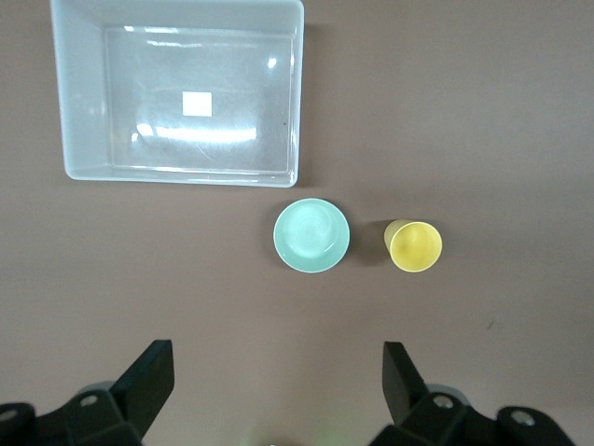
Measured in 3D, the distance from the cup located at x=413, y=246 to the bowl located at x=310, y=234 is 168 mm.
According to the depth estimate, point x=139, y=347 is 649 mm from the camera.
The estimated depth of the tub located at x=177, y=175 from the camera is 582 mm.
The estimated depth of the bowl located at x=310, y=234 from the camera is 612 mm.
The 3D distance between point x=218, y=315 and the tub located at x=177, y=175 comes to 252 mm.
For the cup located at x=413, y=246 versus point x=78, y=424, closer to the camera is point x=78, y=424.
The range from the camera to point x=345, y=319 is 639 mm.
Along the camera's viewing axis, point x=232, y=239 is 614 mm out.
